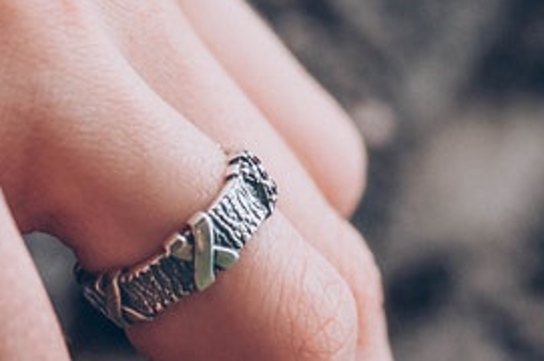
Given the silver ring at (x=187, y=249) and the spot at pixel (x=536, y=193), the farther one from the lens is the spot at pixel (x=536, y=193).
Given the spot at pixel (x=189, y=81) and the spot at pixel (x=538, y=147), the farther one from the lens is the spot at pixel (x=538, y=147).
The depth of the spot at pixel (x=195, y=261) is 0.18 m.
